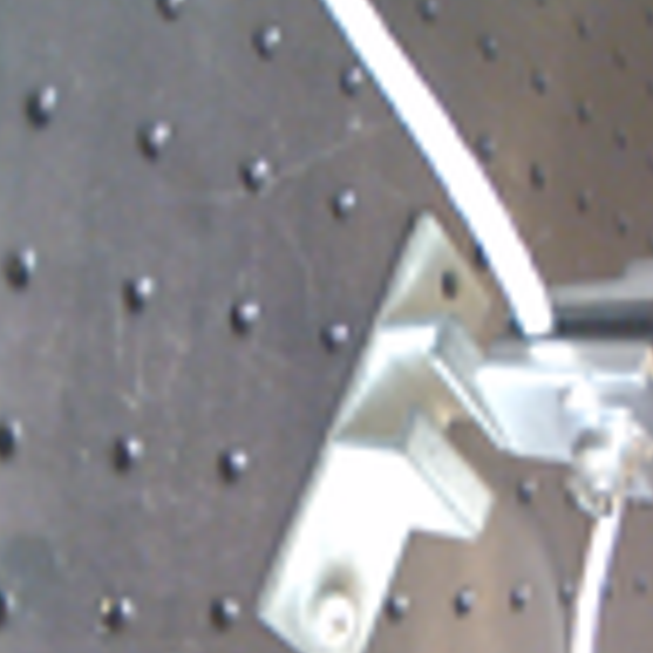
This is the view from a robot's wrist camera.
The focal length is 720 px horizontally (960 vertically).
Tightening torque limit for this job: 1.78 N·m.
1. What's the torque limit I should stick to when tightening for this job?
The tightening torque limit is 1.78 N·m.
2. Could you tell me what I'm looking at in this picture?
It's a blurry close-up of a dark surface covered with rows of small holes. A shiny silver metal bracket sits on it at an angle, next to another silver metal part on the right. White tube-like or cable-like strands run above and below that part.
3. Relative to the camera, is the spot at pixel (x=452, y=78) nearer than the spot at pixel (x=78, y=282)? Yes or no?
No.
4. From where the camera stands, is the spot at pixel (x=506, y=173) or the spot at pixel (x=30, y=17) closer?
spot at pixel (x=30, y=17)
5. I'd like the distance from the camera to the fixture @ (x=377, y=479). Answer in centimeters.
16.3
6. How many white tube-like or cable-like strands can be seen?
Two
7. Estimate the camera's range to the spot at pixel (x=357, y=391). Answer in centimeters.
17.1
